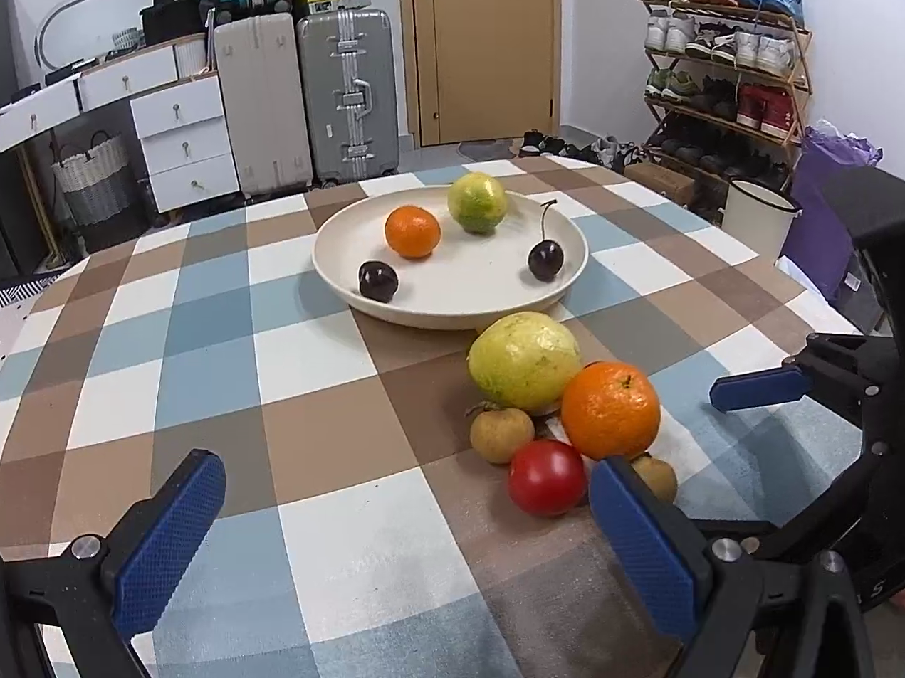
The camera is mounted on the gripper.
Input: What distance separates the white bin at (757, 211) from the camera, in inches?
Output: The depth of the white bin at (757, 211) is 43.9 in.
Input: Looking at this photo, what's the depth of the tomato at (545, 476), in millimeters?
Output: The tomato at (545, 476) lies at roughly 186 mm from the camera.
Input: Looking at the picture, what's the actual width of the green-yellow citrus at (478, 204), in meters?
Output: The green-yellow citrus at (478, 204) has a width of 0.059 m.
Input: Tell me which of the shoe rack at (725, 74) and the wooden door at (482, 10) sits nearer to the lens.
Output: Checking the shoe rack at (725, 74) against the wooden door at (482, 10), the one with less depth is the shoe rack.
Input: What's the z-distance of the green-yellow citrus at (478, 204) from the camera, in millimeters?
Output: Seen from the camera, the green-yellow citrus at (478, 204) lies at a depth of 402 mm.
